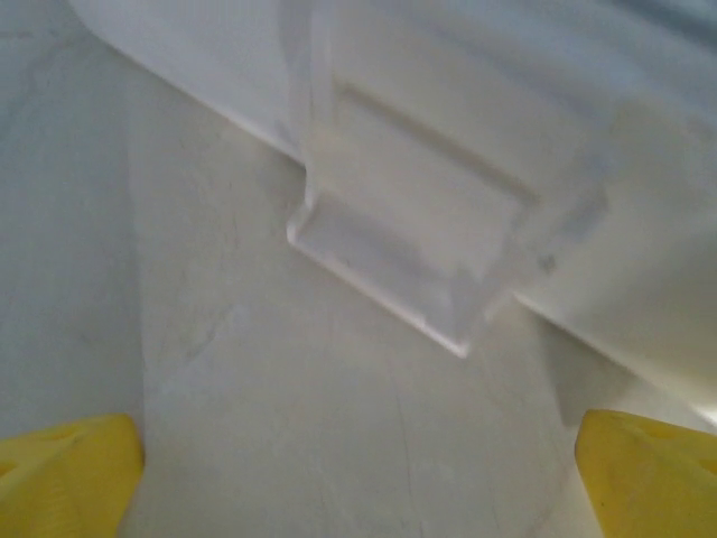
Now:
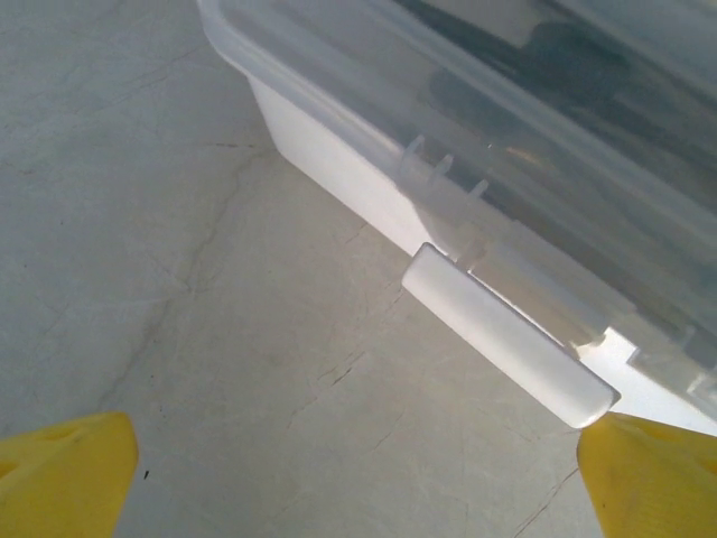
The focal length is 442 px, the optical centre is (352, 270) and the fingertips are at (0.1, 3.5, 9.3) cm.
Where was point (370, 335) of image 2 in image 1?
[243, 278]
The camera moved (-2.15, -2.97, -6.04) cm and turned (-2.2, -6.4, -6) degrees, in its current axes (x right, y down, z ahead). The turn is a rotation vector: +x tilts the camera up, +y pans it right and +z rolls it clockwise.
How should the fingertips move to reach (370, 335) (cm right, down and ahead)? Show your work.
Match in image 1: (243, 278)
Lens distortion: small
Without the rotation = (243, 278) rotated by (2.2, 6.4, 6) degrees = (295, 252)
Disparity in y = 252 − 335 = -83 px
Pixels from centre = 252 − 270 = -18 px
Depth = (focal length × move down − pixels from centre × move ahead) ÷ disparity = (442 × (-2.97) − (-18) × (-6.04)) ÷ (-83) = (-1312.74 − 108.72) ÷ (-83) = -1421.46 ÷ (-83) = 17.1 cm
Right of the camera = (x − centre x) × depth ÷ focal length = (370 − 352) × 17.1 ÷ 442 = 0.7 cm
Down from the camera = (y − centre y) × depth ÷ focal length = (335 − 270) × 17.1 ÷ 442 = 2.5 cm
From the fingertips = (right, down, depth) − fingertips = (0.7, 2.5, 17.1) − (0.1, 3.5, 9.3) = (0.6, -1.0, 7.8) cm
Would closing now pinch that exact spot? no
